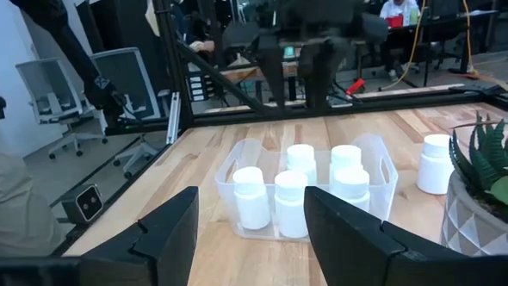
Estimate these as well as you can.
Tell me the gap between the fingertips and the sixth pill bottle at (436, 162). [mm] A rough figure will do. Return JSON.
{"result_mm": 345}
